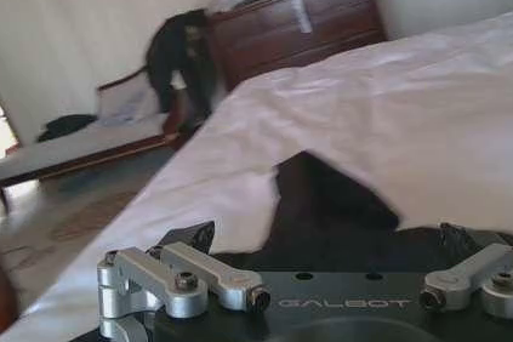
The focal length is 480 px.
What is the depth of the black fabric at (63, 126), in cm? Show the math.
True size ≈ 43.0 cm
Edge pixels: (42, 133), (94, 116)
Apparent size = √((94 − 42)² + (133 − 116)²) = 55 px
Depth = focal length × true size / apparent size = 480 × 43.0 / 55 = 375.3 cm
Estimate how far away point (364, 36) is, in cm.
307.3
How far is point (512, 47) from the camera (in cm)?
109.1
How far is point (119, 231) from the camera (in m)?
0.780
